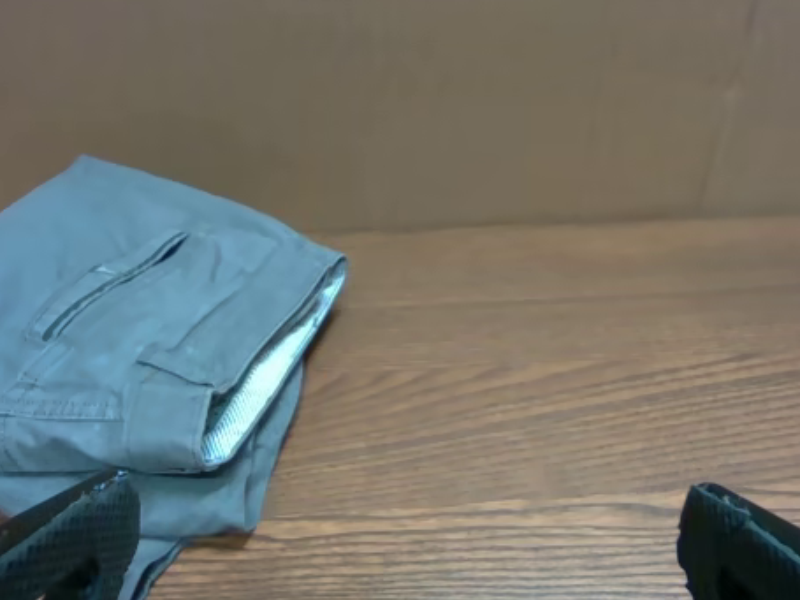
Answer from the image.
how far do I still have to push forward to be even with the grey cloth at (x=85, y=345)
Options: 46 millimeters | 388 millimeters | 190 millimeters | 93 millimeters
190 millimeters
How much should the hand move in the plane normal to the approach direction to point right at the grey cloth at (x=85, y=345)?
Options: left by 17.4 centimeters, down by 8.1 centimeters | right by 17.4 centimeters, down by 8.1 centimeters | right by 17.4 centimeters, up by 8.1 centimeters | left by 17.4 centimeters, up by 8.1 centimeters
left by 17.4 centimeters, down by 8.1 centimeters
